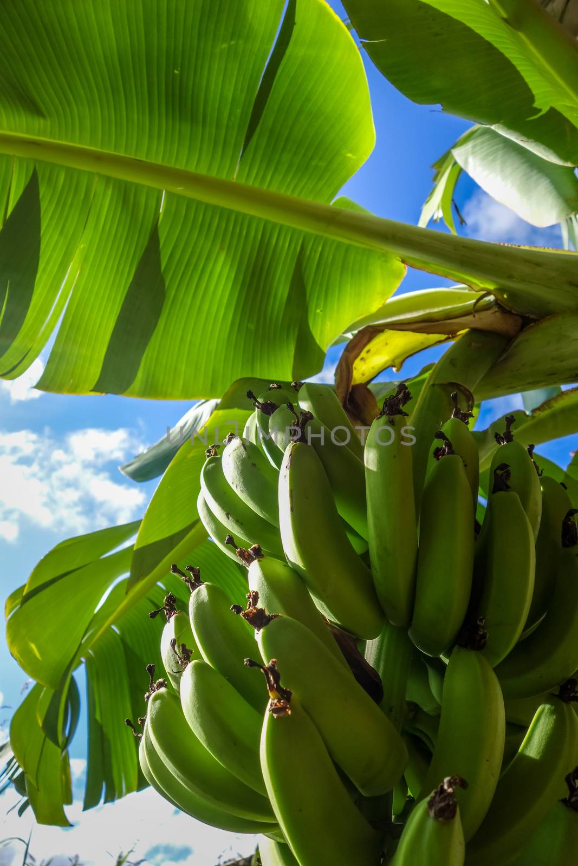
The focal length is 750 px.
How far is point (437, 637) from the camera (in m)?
0.472
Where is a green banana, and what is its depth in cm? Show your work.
Pixel: (391, 511)
Endpoints: (387, 398), (398, 625)
Size in the image = √((398 - 387)² + (625 - 398)²) = 227 px
Physical size ≈ 14.6 cm
Distance = focal length × physical size / size in the image = 750 × 14.6 / 227 = 48.2 cm
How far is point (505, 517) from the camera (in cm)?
48.6
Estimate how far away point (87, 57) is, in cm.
70.4
